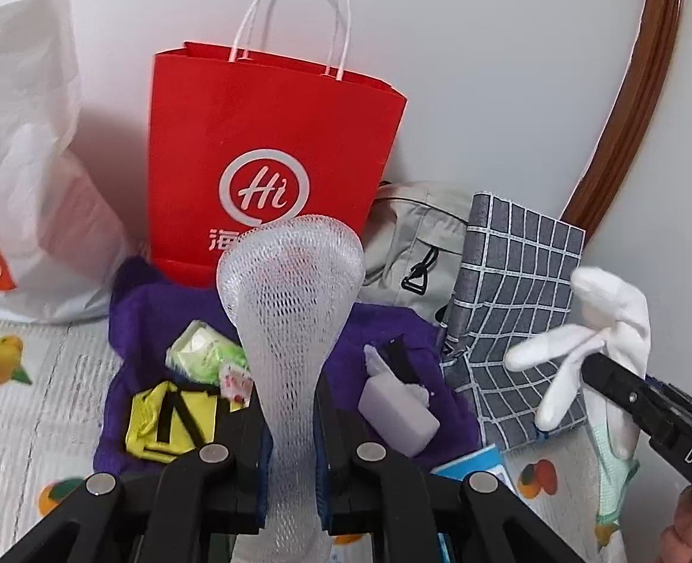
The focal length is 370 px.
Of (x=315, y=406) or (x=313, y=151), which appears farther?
(x=313, y=151)

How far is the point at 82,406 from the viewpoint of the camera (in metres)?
0.259

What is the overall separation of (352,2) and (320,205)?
9.73 inches

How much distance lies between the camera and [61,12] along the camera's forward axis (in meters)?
0.141

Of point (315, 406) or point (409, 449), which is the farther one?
point (409, 449)

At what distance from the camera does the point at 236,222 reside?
35.1 centimetres

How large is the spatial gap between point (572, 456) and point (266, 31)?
680mm

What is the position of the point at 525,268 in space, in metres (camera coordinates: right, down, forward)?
(0.237, -0.017, 0.440)

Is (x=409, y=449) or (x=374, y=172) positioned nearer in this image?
(x=409, y=449)

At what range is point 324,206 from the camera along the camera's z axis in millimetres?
361

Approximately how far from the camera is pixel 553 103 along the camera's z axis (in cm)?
47.9

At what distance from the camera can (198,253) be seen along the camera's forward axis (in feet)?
1.207

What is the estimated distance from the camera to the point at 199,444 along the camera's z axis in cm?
26.3

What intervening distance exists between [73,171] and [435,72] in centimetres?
43.2

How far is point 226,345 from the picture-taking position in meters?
0.340

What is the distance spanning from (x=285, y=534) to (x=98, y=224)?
32.2cm

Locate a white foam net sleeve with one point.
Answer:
(289, 328)

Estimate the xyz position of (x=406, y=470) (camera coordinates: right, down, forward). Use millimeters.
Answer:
(15, 42, 74)
